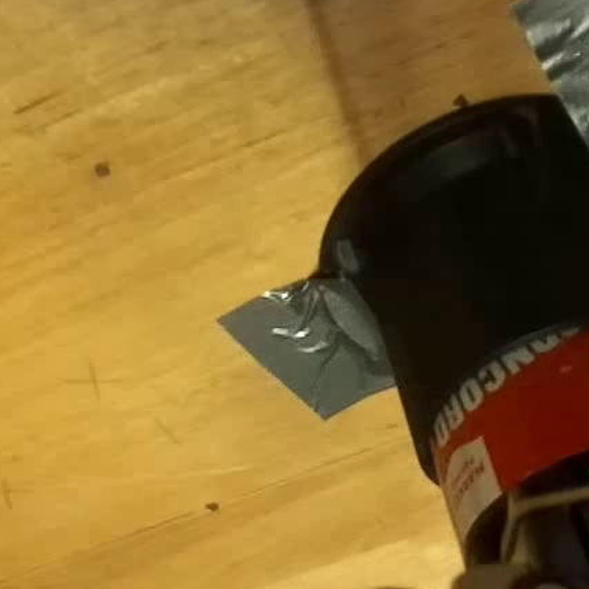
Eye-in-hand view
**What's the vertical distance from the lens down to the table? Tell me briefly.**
It's 20.0 cm up.

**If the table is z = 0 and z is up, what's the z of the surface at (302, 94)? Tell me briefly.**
It's 0.0 cm up.

